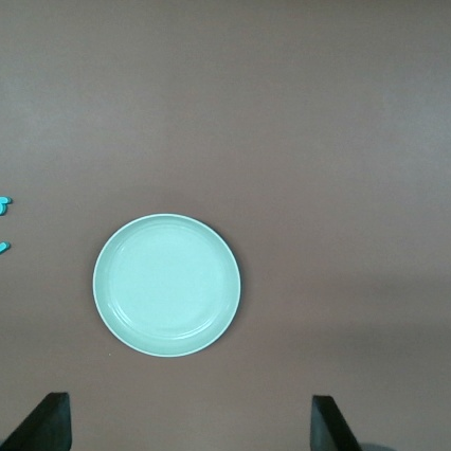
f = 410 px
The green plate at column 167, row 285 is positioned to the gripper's left.
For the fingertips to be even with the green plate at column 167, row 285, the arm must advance 0.408 metres.
